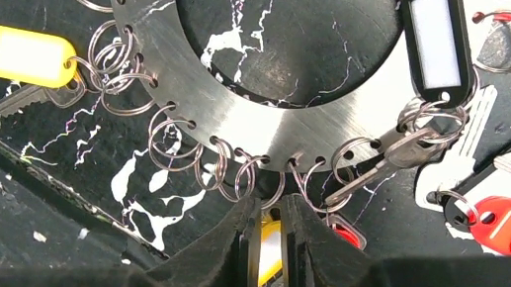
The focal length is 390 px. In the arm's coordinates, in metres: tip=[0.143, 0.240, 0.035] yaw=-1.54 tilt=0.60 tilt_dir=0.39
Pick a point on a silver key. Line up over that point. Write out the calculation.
Silver key: pixel (442, 175)
Going straight down, the gripper lands at: (271, 175)
Error right in the image ≈ 0.070 m
Error up in the image ≈ 0.006 m
Image right, in the arm's axes = (cos(yaw), sin(yaw)) = (cos(-1.54), sin(-1.54)) = (0.031, -1.000)
Image up, in the arm's axes = (-sin(yaw), cos(yaw)) = (1.000, 0.031)
Move = error right × image right + error up × image up = 0.070 × (0.031, -1.000) + 0.006 × (1.000, 0.031) = (0.008, -0.070) m
New position = tip + move = (0.143, 0.240) + (0.008, -0.070) = (0.151, 0.170) m
Distance to move = √(0.008² + (-0.070)²) = 0.070 m
Lined up before the move (within 0.02 m)? 0.070 ≥ 0.02, so no
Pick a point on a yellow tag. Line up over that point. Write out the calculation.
Yellow tag: pixel (9, 53)
Going straight down, the gripper lands at: (271, 175)
Error right in the image ≈ -0.115 m
Error up in the image ≈ 0.049 m
Image right, in the arm's axes = (cos(yaw), sin(yaw)) = (cos(-1.54), sin(-1.54)) = (0.031, -1.000)
Image up, in the arm's axes = (-sin(yaw), cos(yaw)) = (1.000, 0.031)
Move = error right × image right + error up × image up = -0.115 × (0.031, -1.000) + 0.049 × (1.000, 0.031) = (0.045, 0.117) m
New position = tip + move = (0.143, 0.240) + (0.045, 0.117) = (0.188, 0.357) m
Distance to move = √(0.045² + 0.117²) = 0.125 m
Lined up before the move (within 0.02 m)? 0.125 ≥ 0.02, so no
